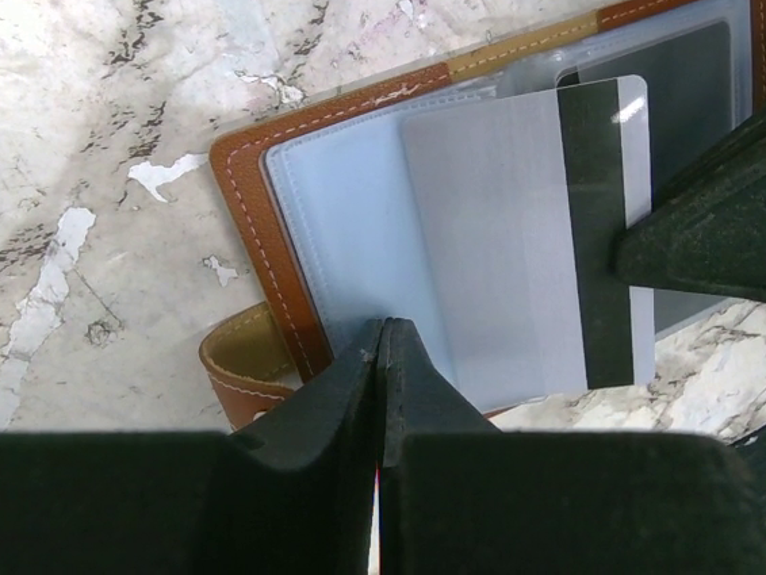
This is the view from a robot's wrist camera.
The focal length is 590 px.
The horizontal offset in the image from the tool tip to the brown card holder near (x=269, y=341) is 0.03 m left.
